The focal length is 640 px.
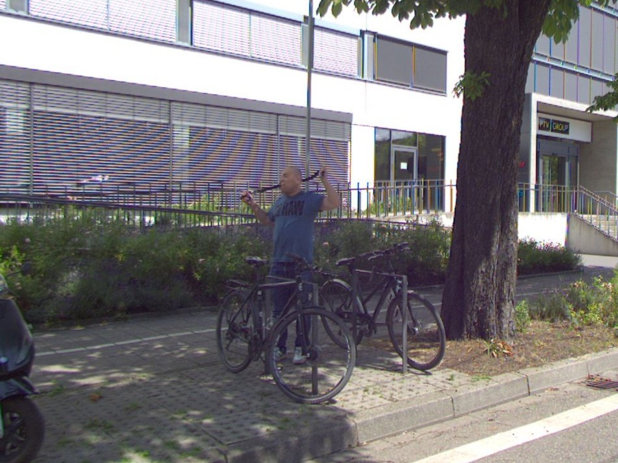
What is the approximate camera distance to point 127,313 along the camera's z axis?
8.69m

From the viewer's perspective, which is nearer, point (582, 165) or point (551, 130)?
point (551, 130)

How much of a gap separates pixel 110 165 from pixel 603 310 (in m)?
13.4

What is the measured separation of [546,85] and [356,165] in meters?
10.5

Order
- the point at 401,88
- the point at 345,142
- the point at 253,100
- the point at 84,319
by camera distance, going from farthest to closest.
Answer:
1. the point at 401,88
2. the point at 345,142
3. the point at 253,100
4. the point at 84,319

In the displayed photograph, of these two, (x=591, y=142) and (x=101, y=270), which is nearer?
(x=101, y=270)

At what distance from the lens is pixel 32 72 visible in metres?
15.3

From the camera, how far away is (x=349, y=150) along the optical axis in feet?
68.6

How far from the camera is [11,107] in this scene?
50.0 feet

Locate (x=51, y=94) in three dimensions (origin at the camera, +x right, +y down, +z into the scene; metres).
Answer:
(-6.00, -3.10, 15.63)

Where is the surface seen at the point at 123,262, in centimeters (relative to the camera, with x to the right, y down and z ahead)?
(-260, 41, 943)

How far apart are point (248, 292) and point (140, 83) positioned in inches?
486

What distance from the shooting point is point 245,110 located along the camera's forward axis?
18.5m

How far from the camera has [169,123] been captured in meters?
17.3

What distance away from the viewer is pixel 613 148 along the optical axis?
26.1m

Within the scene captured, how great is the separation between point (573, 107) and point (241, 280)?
2150 cm

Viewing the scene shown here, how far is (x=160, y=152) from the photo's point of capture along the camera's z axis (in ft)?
56.5

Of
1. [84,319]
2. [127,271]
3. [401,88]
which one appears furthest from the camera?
[401,88]

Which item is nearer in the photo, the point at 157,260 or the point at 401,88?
the point at 157,260

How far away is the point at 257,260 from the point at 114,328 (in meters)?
3.09

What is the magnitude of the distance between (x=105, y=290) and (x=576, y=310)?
247 inches

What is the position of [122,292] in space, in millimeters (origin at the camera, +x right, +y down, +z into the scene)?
(-2404, 759, 8651)

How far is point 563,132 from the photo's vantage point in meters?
25.5
